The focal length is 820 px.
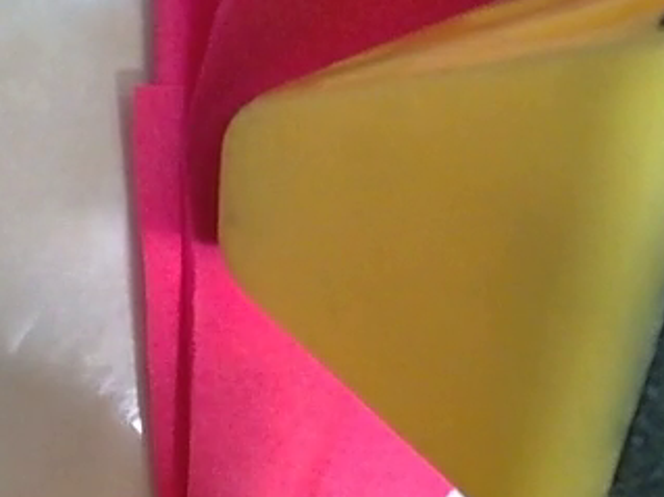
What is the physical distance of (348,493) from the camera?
0.312 ft

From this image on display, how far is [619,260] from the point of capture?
47mm

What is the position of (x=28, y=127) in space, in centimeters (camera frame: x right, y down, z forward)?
(-2.4, -1.0, 6.5)

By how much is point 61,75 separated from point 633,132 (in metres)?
0.04

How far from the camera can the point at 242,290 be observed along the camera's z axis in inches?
2.87

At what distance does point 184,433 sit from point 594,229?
0.05 meters

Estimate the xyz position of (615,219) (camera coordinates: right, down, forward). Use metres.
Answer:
(0.015, -0.001, 0.046)

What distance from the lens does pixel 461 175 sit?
5.2 centimetres

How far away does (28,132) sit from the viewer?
0.07 metres

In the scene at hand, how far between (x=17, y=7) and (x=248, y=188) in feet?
0.07

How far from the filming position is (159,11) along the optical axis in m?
0.07

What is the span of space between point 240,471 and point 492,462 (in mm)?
37

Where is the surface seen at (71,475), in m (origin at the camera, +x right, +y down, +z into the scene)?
(-0.024, 0.021, 0.073)

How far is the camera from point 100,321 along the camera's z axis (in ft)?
0.24

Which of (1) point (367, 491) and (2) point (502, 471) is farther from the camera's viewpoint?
(1) point (367, 491)

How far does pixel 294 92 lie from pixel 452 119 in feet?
0.06

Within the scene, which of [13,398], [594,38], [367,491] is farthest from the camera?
[367,491]

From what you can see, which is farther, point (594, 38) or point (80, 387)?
point (80, 387)

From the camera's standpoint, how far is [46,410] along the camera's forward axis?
0.229 ft

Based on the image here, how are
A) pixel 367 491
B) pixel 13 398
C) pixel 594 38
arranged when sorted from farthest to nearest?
pixel 367 491 → pixel 13 398 → pixel 594 38

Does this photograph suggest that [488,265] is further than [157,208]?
No

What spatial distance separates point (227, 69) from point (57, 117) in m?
0.02

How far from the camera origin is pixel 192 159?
0.07 m
